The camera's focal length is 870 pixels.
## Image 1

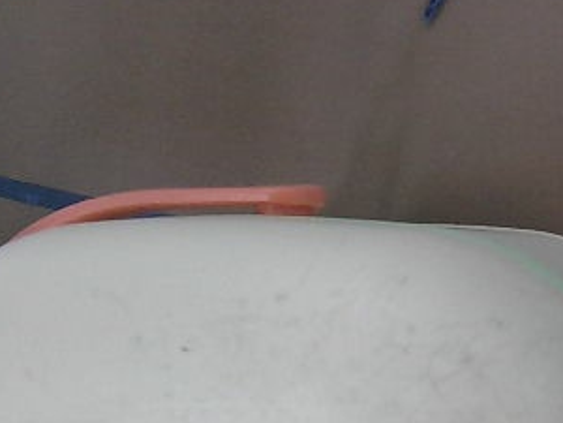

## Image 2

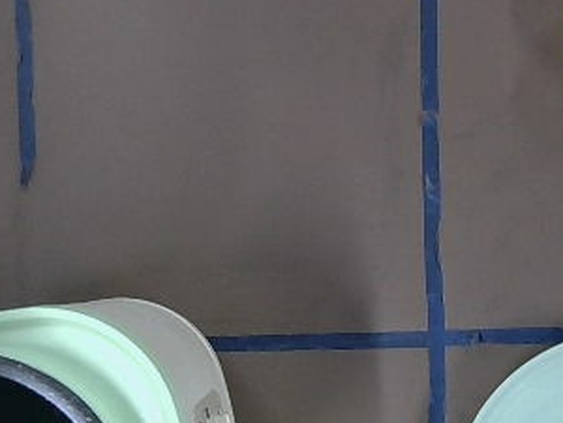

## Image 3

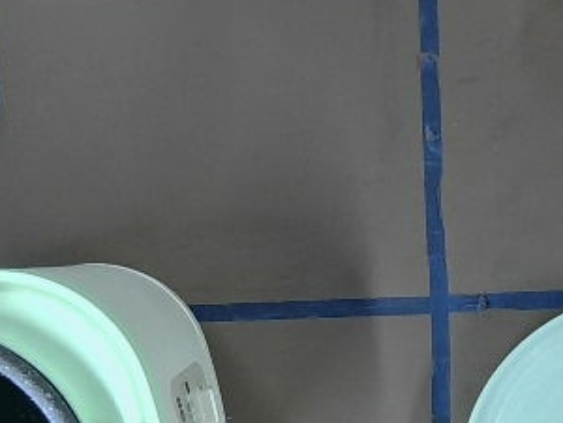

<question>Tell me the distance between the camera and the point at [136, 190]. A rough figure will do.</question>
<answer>50cm.</answer>
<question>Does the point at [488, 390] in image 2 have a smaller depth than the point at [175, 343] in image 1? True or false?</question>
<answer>False.</answer>
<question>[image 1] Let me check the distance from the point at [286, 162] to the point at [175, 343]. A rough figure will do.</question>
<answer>20cm.</answer>
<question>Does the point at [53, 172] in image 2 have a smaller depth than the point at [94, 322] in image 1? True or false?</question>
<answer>False.</answer>
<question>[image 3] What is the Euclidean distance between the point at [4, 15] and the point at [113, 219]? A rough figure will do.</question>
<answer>13cm.</answer>
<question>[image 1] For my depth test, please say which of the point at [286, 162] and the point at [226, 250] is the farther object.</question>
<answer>The point at [286, 162].</answer>
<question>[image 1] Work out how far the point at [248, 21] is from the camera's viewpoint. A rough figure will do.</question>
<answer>38cm.</answer>
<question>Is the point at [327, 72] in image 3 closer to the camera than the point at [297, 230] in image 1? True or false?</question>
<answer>False.</answer>
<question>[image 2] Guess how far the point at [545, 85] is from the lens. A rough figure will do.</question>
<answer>51cm.</answer>
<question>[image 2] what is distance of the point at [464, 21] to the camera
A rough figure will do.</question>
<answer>52cm.</answer>
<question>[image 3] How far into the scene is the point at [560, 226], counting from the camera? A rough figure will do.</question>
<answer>47cm.</answer>
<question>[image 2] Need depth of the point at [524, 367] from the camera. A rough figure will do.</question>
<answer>49cm.</answer>
